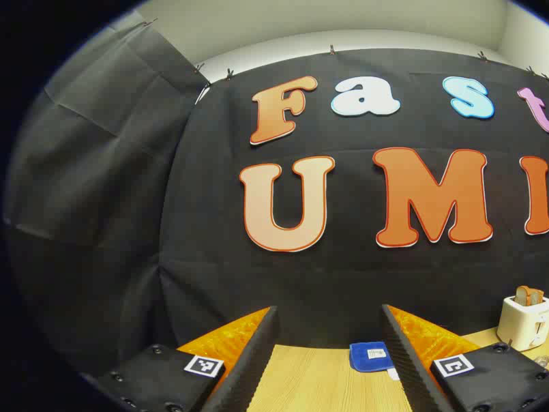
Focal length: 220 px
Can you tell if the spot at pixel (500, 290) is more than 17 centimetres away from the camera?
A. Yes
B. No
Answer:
A. Yes
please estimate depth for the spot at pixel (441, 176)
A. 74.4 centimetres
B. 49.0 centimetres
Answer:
B. 49.0 centimetres
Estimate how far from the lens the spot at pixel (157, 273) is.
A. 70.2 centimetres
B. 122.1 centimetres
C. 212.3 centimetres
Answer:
A. 70.2 centimetres
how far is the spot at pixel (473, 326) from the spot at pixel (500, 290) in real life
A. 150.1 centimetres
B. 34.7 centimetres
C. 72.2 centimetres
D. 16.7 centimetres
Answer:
D. 16.7 centimetres
